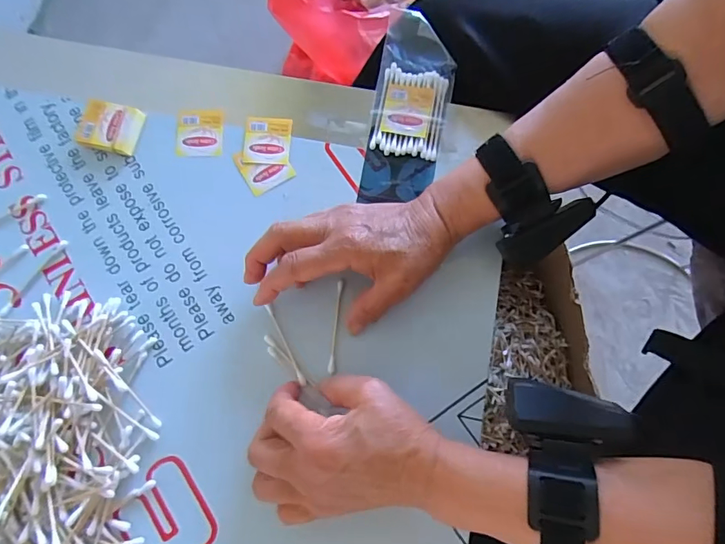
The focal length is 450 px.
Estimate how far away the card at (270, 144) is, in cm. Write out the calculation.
Endpoints: (243, 140), (291, 140)
Actual size ≈ 4.1 cm
Size in pixels = 291 − 243 = 48 px
Depth = focal length × actual size / size in pixels = 450 × 4.1 / 48 = 38.4 cm
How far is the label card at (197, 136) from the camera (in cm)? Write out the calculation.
Endpoints: (176, 133), (223, 133)
Actual size ≈ 4.0 cm
Size in pixels = 223 − 176 = 47 px
Depth = focal length × actual size / size in pixels = 450 × 4.0 / 47 = 38.3 cm
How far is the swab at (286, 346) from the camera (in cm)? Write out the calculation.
Endpoints: (266, 305), (305, 386)
Actual size ≈ 6.9 cm
Size in pixels = √((305 − 266)² + (386 − 305)²) = 90 px
Depth = focal length × actual size / size in pixels = 450 × 6.9 / 90 = 34.5 cm
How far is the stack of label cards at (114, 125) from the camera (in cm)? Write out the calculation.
Endpoints: (80, 119), (140, 134)
Actual size ≈ 5.3 cm
Size in pixels = √((140 − 80)² + (134 − 119)²) = 62 px
Depth = focal length × actual size / size in pixels = 450 × 5.3 / 62 = 38.5 cm
